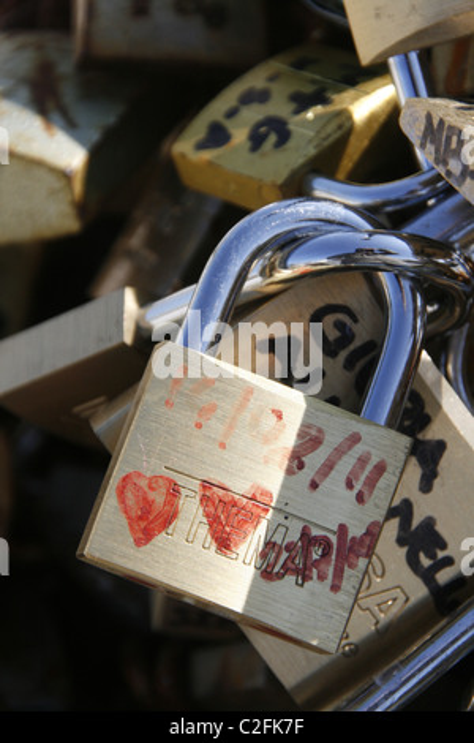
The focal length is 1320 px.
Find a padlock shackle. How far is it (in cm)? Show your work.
Position in the image: (255, 248)
Edges: (176, 340), (329, 201)
Size in the image = √((329 − 176)² + (340 − 201)²) = 207 px
Real size ≈ 3.5 cm
Distance from the camera = focal length × real size ÷ size in the image = 1320 × 3.5 ÷ 207 = 22.3 cm
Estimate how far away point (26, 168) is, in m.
0.271
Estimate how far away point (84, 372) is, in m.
0.251
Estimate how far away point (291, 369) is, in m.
0.234
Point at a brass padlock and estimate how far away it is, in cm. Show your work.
Position in the image: (259, 501)
Edges: (231, 615), (297, 201)
Size in the image = √((297 − 231)² + (615 − 201)²) = 419 px
Real size ≈ 6.7 cm
Distance from the camera = focal length × real size ÷ size in the image = 1320 × 6.7 ÷ 419 = 21.1 cm
